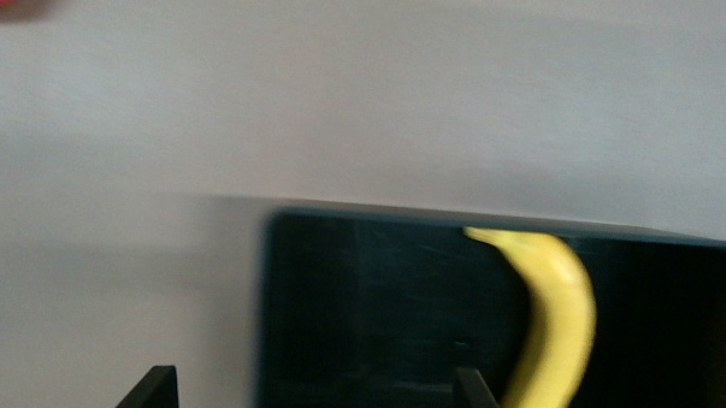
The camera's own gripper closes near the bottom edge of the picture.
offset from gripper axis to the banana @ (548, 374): 16.4 cm to the right and 7.4 cm down
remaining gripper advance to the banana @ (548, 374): 18.1 cm
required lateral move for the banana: right
